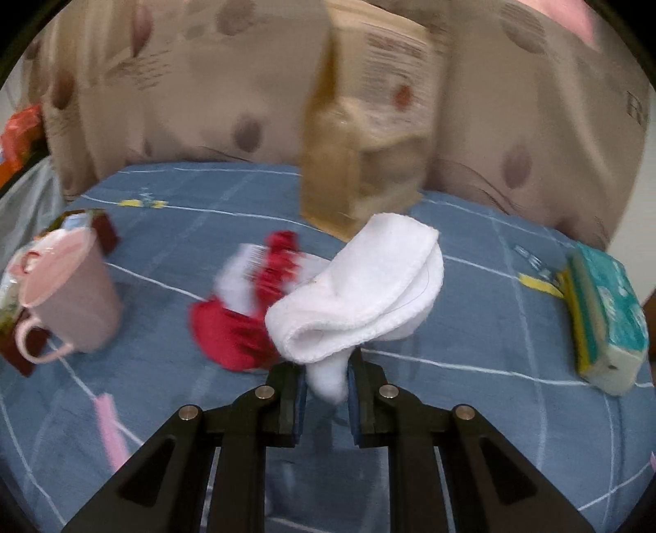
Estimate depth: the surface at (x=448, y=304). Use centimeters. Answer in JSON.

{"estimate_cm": 19.8}

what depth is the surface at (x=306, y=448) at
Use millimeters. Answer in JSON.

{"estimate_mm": 119}

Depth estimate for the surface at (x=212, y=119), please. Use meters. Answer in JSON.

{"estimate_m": 0.369}

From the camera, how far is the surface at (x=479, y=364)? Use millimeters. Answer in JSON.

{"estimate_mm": 156}

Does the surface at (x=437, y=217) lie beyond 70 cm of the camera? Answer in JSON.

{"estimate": false}

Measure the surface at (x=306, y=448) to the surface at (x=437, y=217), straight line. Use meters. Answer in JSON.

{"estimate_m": 0.293}

